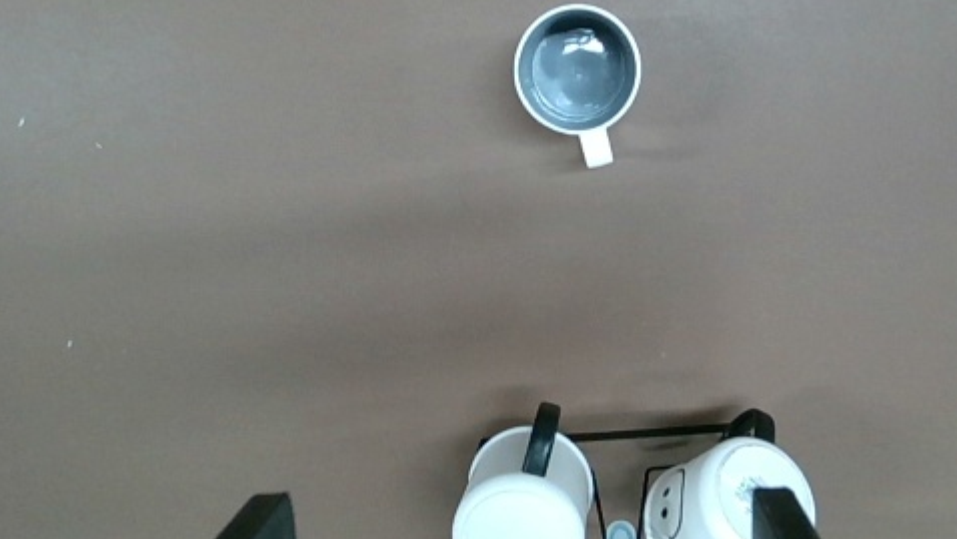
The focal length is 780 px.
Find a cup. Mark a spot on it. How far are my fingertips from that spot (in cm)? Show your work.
Where the fingertips would meet: pixel (524, 503), depth: about 16.4 cm
Cup: pixel (527, 497), depth: about 49.6 cm
Forward = object depth - fingertip depth = 49.6 - 16.4 = 33.2 cm
Right of the fingertips: about -2.0 cm
Down from the fingertips: about 11.7 cm
Distance = sqrt(forward^2 + right^2 + down^2) = sqrt(33.2^2 + (-2.0)^2 + 11.7^2) = 35.3 cm
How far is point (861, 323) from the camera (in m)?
0.623
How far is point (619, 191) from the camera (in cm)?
61.0
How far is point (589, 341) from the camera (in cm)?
63.2
